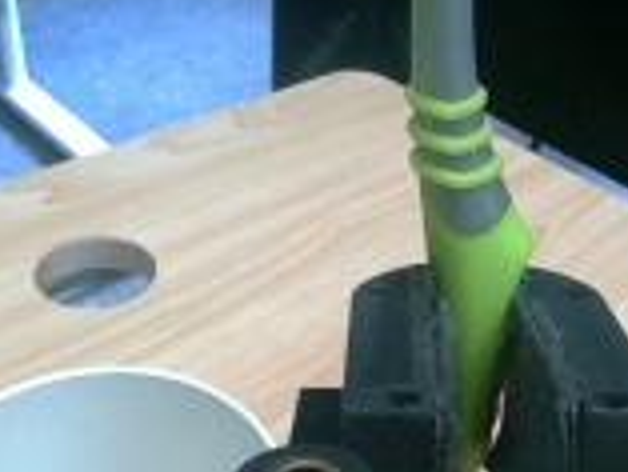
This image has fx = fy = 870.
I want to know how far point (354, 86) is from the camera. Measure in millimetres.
546 millimetres or so.
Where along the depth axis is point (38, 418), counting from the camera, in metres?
Roughly 0.190 metres from the viewpoint.
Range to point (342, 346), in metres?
Depth: 0.351 metres.
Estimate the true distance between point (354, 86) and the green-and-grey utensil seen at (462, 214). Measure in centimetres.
Approximately 45.7 centimetres.
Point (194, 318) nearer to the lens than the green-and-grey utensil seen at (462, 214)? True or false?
false
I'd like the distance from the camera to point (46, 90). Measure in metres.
Maybe 1.812 metres.
